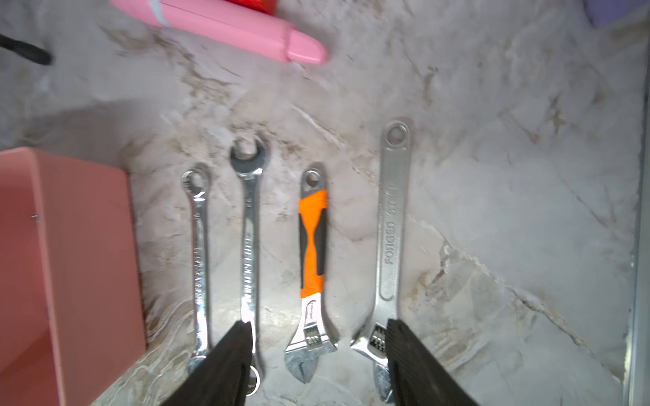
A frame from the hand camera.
**Report the distance the salmon-pink storage box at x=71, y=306 lies ahead of the fingertips along the gripper's heading. Answer in a sentence.**
Along where the gripper points, the separation between its tips and the salmon-pink storage box is 81 millimetres.

**Give the straight-line distance between the thin silver wrench at x=195, y=179 and the tool tip. Answer in a sentence.**
The separation between the fingertips and the thin silver wrench at x=195, y=179 measures 228 millimetres.

**left or right of the jaws: the salmon-pink storage box
Answer in a sentence.**
To bring the tool in line with the salmon-pink storage box, nudge it left.

